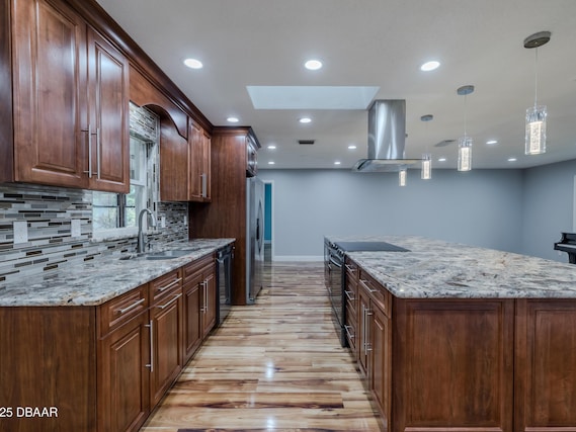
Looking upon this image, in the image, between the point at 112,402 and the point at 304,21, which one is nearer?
the point at 112,402

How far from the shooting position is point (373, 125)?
3.04m

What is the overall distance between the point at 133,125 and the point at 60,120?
1236 mm

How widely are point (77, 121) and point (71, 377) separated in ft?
4.11

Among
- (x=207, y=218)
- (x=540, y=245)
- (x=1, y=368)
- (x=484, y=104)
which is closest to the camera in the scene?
(x=1, y=368)

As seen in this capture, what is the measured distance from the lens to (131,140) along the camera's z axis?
9.16 feet

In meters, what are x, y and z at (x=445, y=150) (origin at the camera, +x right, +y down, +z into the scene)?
(3.02, -1.25, 5.34)

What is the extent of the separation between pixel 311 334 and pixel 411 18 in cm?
280

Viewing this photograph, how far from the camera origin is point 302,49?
2.01 metres

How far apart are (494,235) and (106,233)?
8.78 meters

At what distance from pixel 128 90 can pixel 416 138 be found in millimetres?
3957

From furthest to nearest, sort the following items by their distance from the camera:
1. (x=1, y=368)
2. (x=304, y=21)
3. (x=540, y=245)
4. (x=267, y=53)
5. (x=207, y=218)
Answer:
(x=540, y=245), (x=207, y=218), (x=267, y=53), (x=304, y=21), (x=1, y=368)

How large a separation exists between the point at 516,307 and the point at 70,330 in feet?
6.81

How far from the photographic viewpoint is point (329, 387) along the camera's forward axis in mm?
2090

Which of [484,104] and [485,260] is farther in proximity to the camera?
[484,104]

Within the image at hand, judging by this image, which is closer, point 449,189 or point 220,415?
point 220,415

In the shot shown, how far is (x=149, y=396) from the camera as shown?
5.62ft

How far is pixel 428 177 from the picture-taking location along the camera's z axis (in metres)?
3.52

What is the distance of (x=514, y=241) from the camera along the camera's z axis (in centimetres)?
757

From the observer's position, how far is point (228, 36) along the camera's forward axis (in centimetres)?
191

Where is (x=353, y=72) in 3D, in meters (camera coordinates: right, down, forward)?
(0.54, -1.17, 2.31)

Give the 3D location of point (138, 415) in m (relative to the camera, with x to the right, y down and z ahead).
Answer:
(-0.82, 1.09, 1.61)

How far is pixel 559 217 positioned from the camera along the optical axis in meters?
6.44
